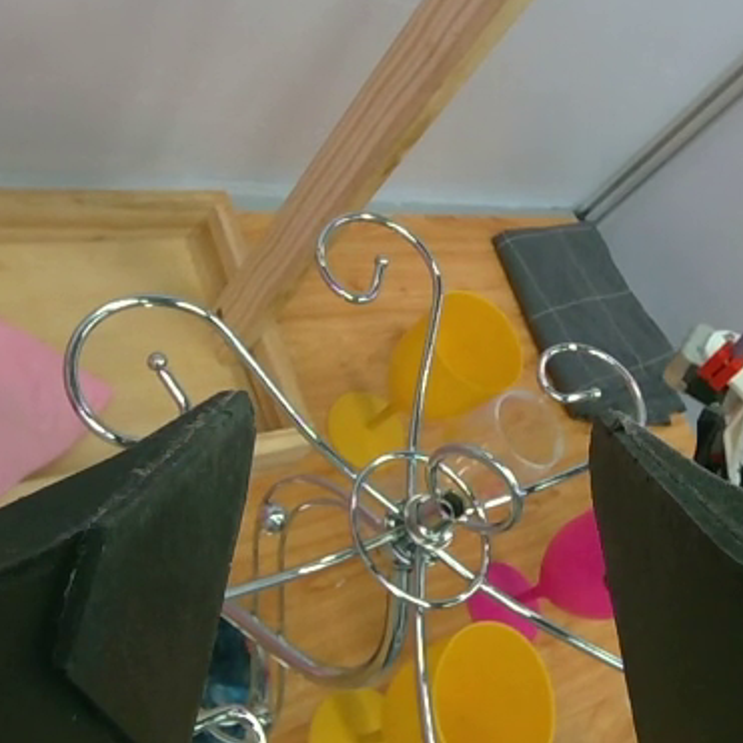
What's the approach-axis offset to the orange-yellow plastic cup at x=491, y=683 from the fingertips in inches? 2.1
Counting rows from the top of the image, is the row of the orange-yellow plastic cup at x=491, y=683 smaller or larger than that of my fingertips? larger
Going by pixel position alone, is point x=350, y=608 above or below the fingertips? below
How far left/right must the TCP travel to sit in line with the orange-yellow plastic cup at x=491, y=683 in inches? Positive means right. +1.7
